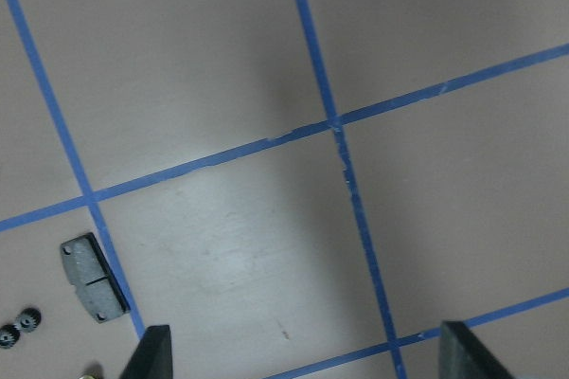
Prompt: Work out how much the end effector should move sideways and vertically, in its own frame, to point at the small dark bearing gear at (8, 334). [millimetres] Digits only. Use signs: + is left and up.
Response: +274, -132

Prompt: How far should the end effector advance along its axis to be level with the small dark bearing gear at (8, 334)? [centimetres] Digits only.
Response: 26.0

